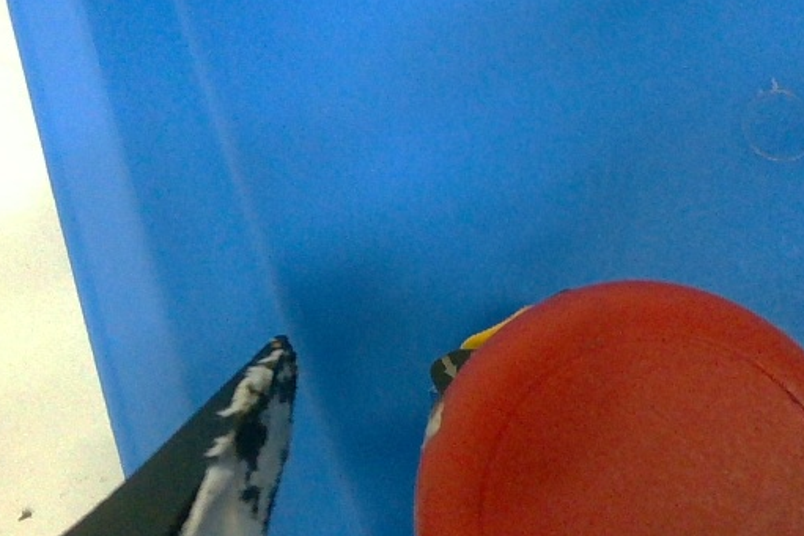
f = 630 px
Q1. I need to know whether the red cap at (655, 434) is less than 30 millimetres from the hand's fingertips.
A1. Nope

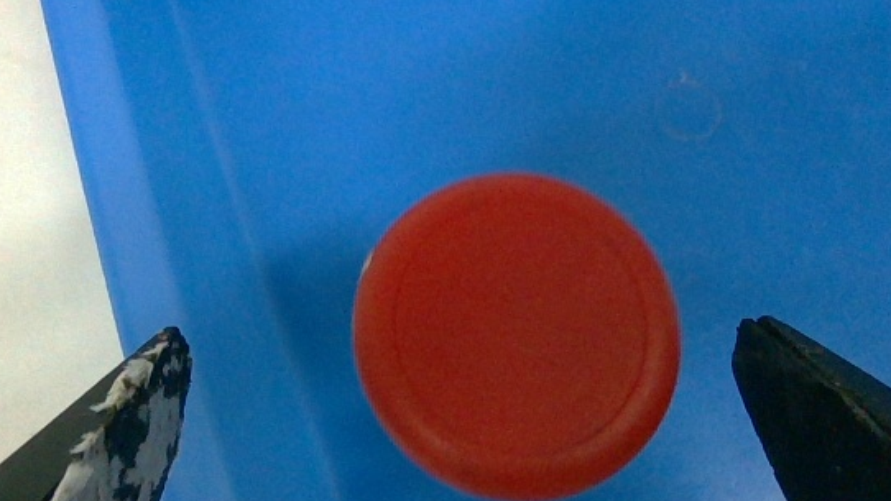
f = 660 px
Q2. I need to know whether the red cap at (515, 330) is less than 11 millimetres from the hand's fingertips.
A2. Nope

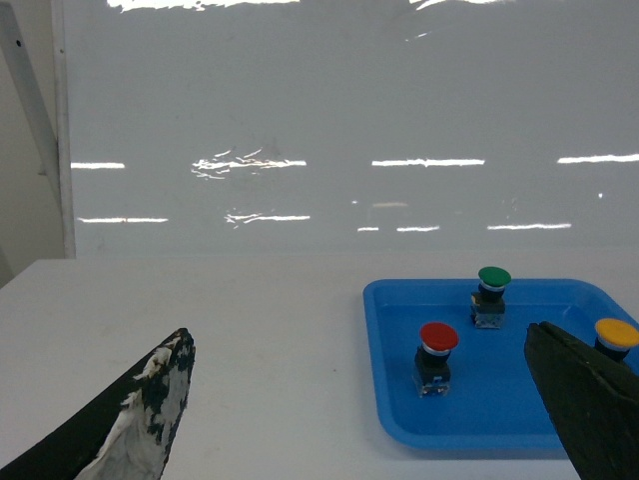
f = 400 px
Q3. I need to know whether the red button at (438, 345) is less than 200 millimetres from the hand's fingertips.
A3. Nope

